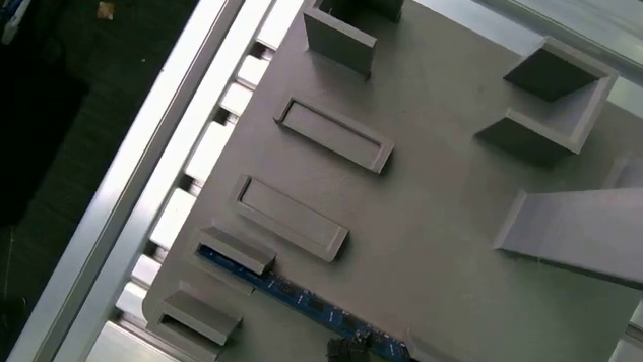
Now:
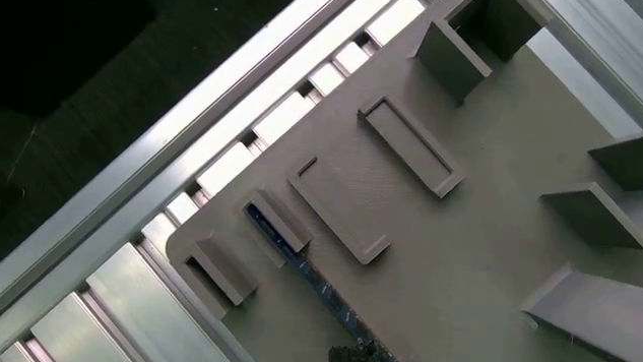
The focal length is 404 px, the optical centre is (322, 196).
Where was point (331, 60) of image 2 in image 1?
[235, 79]
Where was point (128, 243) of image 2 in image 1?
[108, 322]
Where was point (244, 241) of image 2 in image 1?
[214, 280]
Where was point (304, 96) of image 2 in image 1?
[223, 122]
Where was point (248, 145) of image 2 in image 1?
[188, 188]
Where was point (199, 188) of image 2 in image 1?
[156, 246]
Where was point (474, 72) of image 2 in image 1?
[361, 45]
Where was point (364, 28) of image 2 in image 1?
[254, 39]
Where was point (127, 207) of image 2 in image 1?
[95, 289]
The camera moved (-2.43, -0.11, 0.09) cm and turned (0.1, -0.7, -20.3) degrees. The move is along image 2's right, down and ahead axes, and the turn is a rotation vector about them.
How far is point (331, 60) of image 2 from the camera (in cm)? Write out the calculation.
In image 1: (235, 79)
Lens distortion: small
With the camera's turn undone = (235, 79) rotated by (-0.1, 0.7, 20.3) degrees = (286, 58)
Parallax in x = 286 - 331 = -45 px
Pixels from centre = 286 - 322 = -36 px
Depth = (focal length × move right - pixels from centre × move ahead) / parallax = (404 × (-2.43) - (-36) × 0.09) / (-45) = (-981.72 - (-3.24)) / (-45) = -978.48 / (-45) = 21.7 cm
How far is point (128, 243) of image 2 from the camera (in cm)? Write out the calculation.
In image 1: (108, 322)
Lens distortion: small
With the camera's turn undone = (108, 322) rotated by (-0.1, 0.7, 20.3) degrees = (84, 241)
Parallax in x = 84 - 128 = -44 px
Pixels from centre = 84 - 322 = -238 px
Depth = (focal length × move right - pixels from centre × move ahead) / parallax = (404 × (-2.43) - (-238) × 0.09) / (-44) = (-981.72 - (-21.42)) / (-44) = -960.3 / (-44) = 21.8 cm
